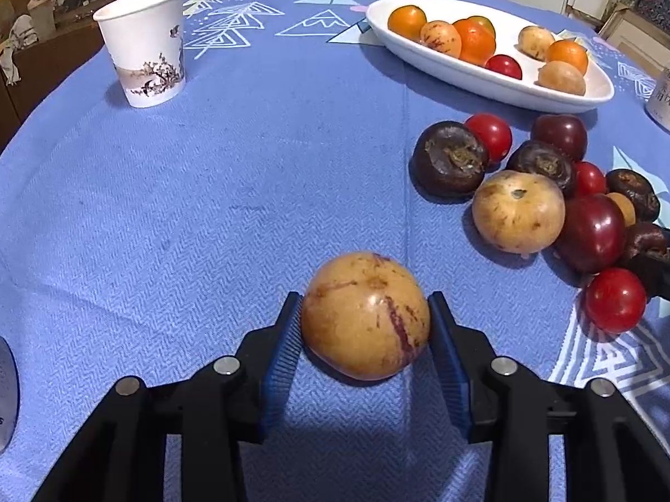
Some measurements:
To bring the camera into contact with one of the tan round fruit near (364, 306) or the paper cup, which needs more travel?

The paper cup.

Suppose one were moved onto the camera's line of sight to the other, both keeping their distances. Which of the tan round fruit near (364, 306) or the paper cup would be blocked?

The paper cup.

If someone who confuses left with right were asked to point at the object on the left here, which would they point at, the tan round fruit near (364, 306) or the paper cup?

The tan round fruit.

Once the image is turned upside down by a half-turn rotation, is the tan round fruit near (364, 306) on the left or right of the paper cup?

Left.

